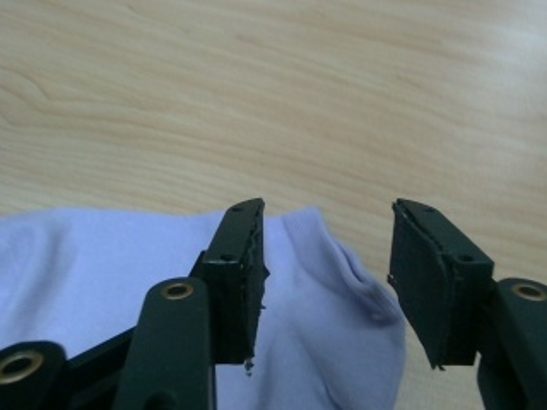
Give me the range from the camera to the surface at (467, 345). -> Estimated at 6.9 cm.
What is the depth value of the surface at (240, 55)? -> It's roughly 25.2 cm from the lens.
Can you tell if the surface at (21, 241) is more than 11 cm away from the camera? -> yes
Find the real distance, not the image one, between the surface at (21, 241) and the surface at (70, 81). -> It comes to 11.8 cm.
